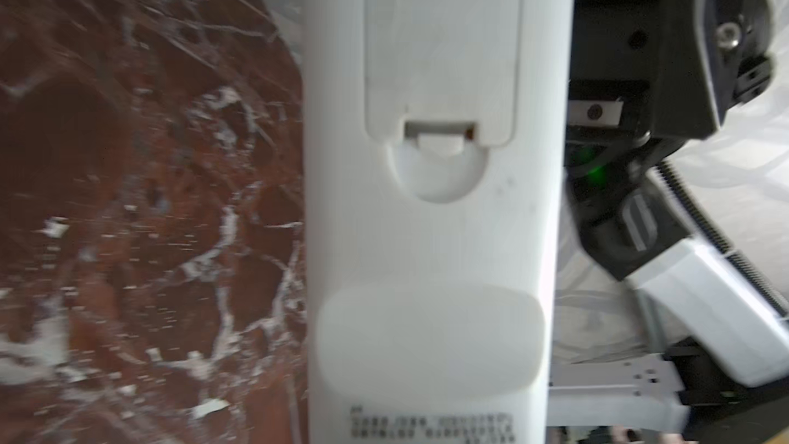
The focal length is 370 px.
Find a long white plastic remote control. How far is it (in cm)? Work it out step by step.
Pixel: (435, 42)
Endpoints: (308, 266), (554, 266)
Apparent span = 554 - 308 = 246 px
Actual span: about 4.4 cm
Distance from the camera = focal length * actual span / apparent span = 370 * 4.4 / 246 = 6.6 cm
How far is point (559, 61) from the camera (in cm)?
6.3
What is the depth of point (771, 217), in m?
0.578
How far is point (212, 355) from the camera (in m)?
0.309
